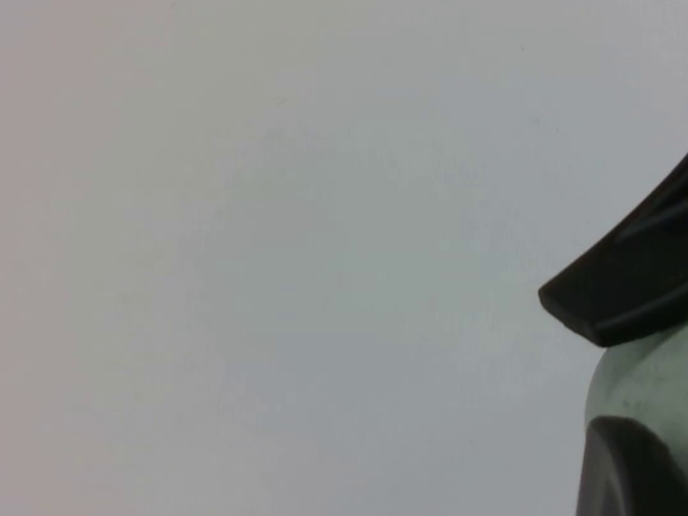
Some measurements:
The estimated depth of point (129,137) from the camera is 42cm.
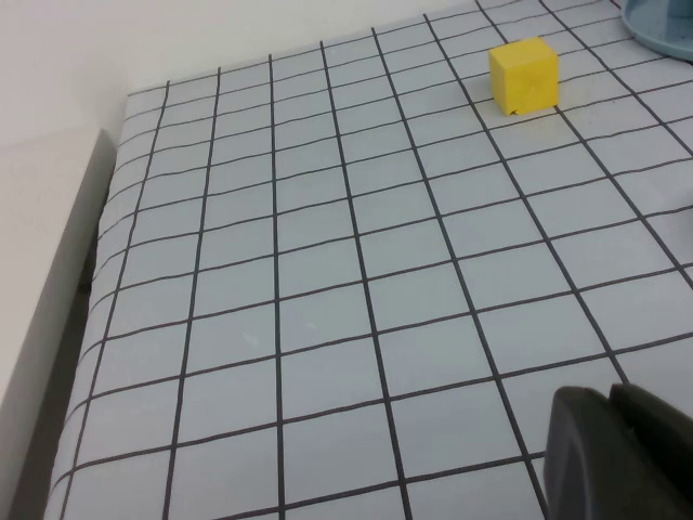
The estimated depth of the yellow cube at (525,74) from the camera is 44cm.
